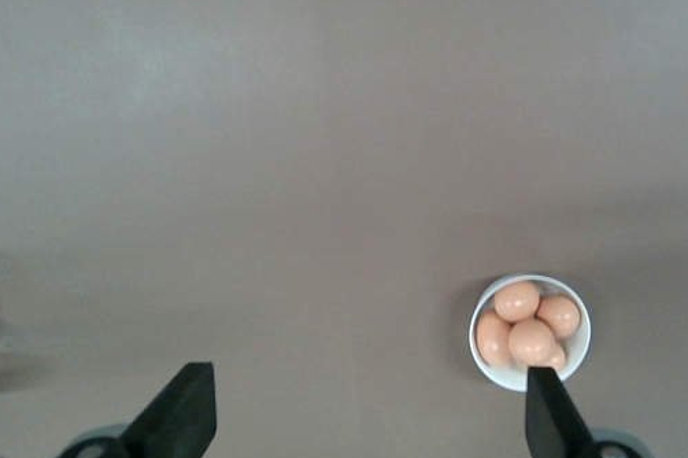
Is the egg at pixel column 518, row 299 on the gripper's right or left side? Tell me briefly.
Answer:
Confirmed: right.
Is the gripper going to be short of the egg at pixel column 518, row 299 even after moving 200 millimetres in the direction it points? Answer yes or no.
Answer:
Yes
how far left or right do the fingers have to go to be in line with the bowl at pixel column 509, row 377
Give it in millimetres. No need to be exact. Tell me briefly.
Answer:
Best guess: 112 millimetres to the right.
What's the approach distance from the fingertips to the bowl, in millimetres? No need to be exact. Tell me briefly.
Answer:
341 millimetres ahead.
In this wrist-cam shot, should you move up or down to point straight at the bowl? Answer in a sentence.
Answer:
Move down in the image.
